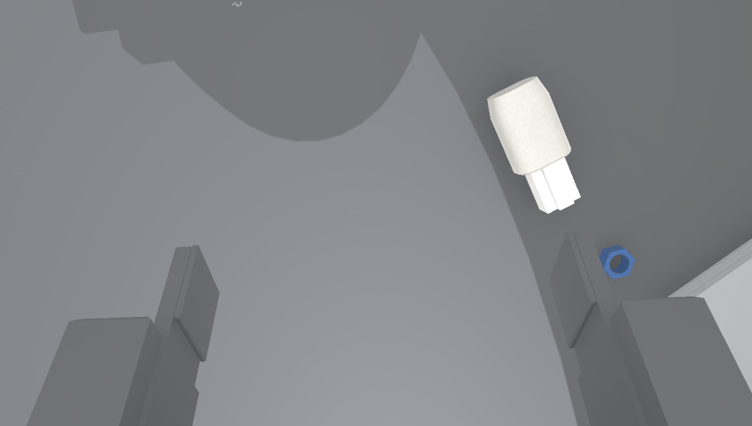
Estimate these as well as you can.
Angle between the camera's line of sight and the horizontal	77 deg
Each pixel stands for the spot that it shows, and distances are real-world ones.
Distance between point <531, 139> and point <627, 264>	6cm
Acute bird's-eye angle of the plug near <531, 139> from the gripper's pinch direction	66 deg
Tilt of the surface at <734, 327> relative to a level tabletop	0 deg
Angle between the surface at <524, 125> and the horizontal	1 deg
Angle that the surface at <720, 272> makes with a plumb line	0 deg
